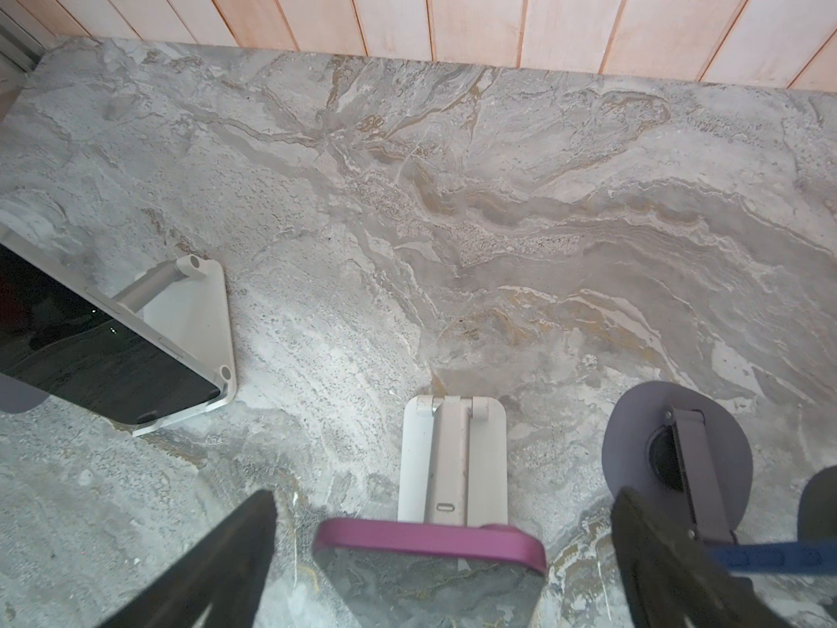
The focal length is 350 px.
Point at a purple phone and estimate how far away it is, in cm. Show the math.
Pixel: (427, 540)
Edge pixels: (323, 571), (544, 581)
Size in pixels = √((544 - 323)² + (581 - 571)²) = 221 px
True size ≈ 6.8 cm
Distance = focal length · true size / size in pixels = 350 · 6.8 / 221 = 10.8 cm
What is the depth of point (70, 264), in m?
0.305
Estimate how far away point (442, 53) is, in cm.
31.6
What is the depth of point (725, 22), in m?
0.250
